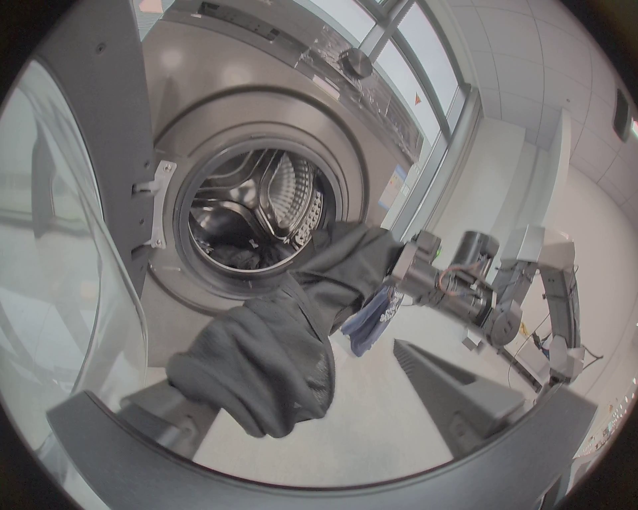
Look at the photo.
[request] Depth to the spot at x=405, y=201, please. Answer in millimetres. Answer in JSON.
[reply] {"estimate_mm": 1914}
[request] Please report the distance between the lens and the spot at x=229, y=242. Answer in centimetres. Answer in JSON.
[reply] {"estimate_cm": 56.8}
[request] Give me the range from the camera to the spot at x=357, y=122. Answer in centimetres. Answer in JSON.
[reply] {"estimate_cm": 25.7}
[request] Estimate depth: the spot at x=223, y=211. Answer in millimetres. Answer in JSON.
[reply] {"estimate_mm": 494}
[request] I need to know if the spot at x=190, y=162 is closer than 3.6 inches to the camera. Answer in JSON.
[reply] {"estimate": false}
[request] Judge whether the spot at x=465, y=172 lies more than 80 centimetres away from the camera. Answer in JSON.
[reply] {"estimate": true}
